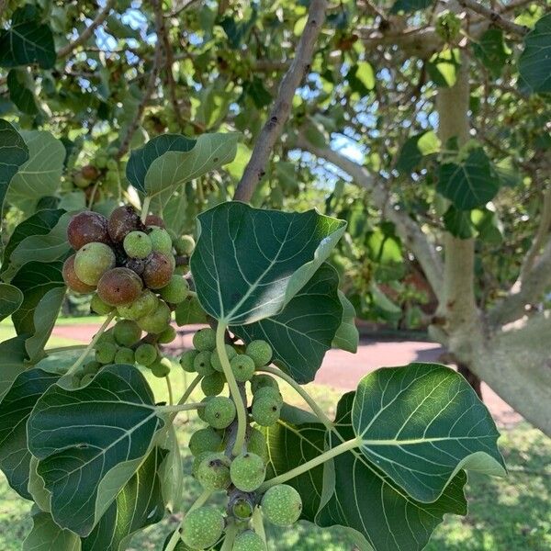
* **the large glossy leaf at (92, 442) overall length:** 11.0 centimeters
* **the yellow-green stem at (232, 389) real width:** 0.5 centimeters
